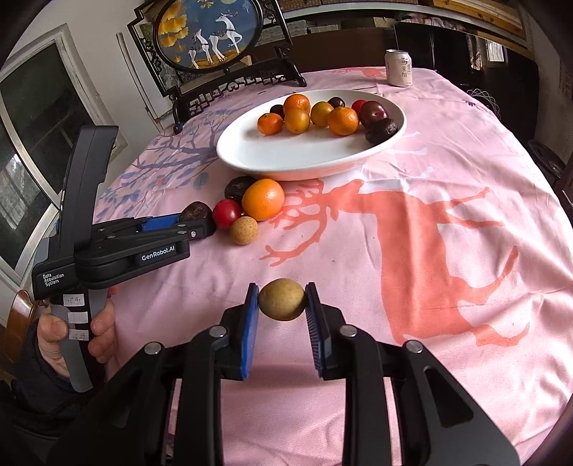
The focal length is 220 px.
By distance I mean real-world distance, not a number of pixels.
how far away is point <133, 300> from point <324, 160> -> Estimated: 26 centimetres.
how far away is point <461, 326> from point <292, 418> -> Estimated: 12 centimetres.
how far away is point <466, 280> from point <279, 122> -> Estimated: 30 centimetres.
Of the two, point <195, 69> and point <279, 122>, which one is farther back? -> Farther: point <195, 69>
